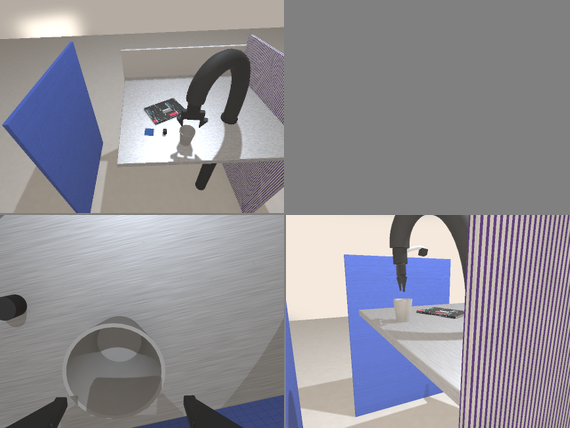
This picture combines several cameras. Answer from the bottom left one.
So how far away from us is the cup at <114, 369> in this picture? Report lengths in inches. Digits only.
10.0

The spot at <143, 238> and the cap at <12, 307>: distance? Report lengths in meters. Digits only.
0.148

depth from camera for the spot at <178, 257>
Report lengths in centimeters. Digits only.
25.4

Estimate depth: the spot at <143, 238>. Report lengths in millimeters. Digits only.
248

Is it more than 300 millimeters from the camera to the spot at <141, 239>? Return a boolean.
False

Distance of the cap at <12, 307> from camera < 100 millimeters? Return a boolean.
False

